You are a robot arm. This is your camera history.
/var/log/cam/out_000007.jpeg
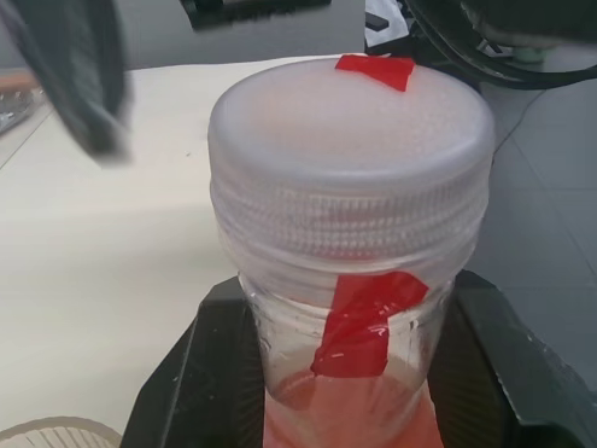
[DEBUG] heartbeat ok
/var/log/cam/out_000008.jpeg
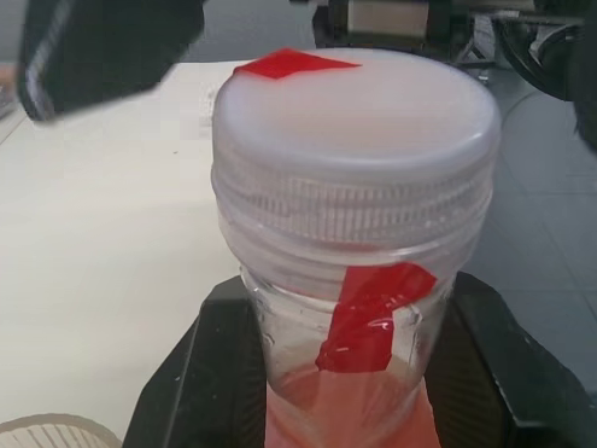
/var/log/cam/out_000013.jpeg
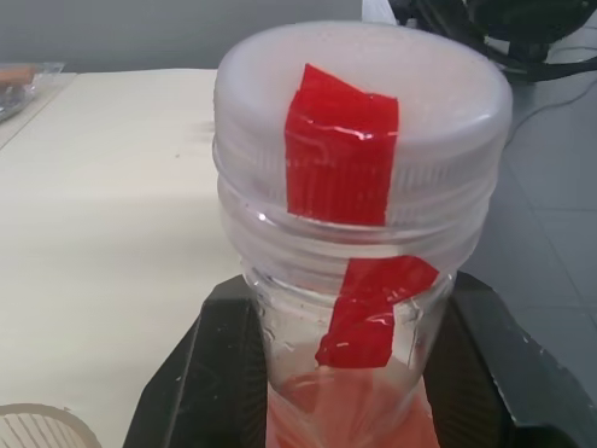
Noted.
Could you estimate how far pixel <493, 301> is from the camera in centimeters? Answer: 6.9 centimetres
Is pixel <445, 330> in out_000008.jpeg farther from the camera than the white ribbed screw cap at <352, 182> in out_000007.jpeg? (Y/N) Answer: Y
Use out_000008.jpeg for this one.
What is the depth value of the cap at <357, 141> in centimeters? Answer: 5.5 centimetres
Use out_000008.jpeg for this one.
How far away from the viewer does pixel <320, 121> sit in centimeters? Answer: 5.9 centimetres
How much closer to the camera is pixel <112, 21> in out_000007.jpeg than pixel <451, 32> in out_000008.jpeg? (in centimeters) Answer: 3.9 centimetres
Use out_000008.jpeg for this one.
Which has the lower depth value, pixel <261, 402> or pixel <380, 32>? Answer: pixel <261, 402>
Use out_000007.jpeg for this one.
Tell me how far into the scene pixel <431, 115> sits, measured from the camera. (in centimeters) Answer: 6.2 centimetres
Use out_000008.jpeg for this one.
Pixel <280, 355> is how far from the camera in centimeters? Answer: 7.1 centimetres
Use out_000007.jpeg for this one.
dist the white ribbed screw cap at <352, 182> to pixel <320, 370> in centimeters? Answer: 2.9 centimetres
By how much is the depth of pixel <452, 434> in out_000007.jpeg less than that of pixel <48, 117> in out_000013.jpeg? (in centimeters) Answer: 46.5 centimetres
